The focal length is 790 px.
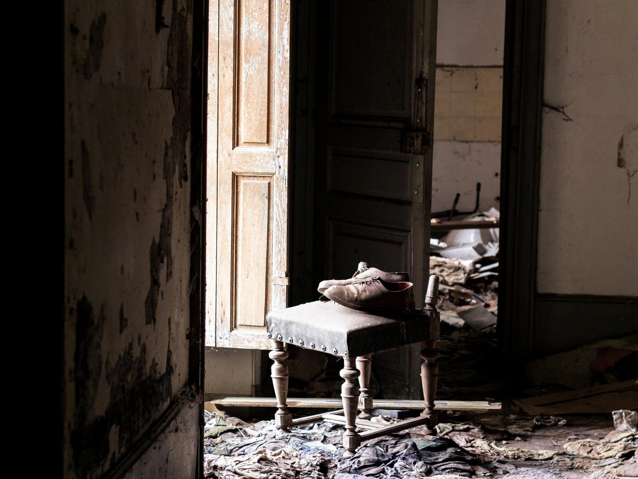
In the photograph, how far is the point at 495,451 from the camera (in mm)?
3427

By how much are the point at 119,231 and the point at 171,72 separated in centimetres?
64

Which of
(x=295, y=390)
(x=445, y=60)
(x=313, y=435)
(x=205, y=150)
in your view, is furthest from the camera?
(x=445, y=60)

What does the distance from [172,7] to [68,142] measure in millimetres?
897

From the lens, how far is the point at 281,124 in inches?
147

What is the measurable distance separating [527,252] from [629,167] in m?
0.73

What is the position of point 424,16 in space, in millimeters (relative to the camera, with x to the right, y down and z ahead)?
(499, -1049, 3728)

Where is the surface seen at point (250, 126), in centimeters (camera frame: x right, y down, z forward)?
(-33, -54, 380)

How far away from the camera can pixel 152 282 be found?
2.25 m

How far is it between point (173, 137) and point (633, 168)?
118 inches

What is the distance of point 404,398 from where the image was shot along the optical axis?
405 cm

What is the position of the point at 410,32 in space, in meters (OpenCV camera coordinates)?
(0.44, -1.00, 3.81)

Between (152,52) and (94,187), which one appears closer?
(94,187)

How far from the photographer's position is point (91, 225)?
1.77 metres

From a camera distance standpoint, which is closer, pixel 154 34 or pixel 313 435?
pixel 154 34

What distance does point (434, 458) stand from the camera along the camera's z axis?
325 centimetres

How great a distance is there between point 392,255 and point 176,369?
5.73 ft

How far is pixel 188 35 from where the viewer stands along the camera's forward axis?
8.34 feet

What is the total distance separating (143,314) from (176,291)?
0.32 meters

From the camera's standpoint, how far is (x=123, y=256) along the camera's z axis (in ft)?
6.53

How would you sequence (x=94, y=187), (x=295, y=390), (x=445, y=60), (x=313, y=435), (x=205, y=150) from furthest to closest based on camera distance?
(x=445, y=60), (x=295, y=390), (x=313, y=435), (x=205, y=150), (x=94, y=187)

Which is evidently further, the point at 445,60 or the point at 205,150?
the point at 445,60

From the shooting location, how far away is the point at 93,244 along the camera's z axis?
1.79 metres
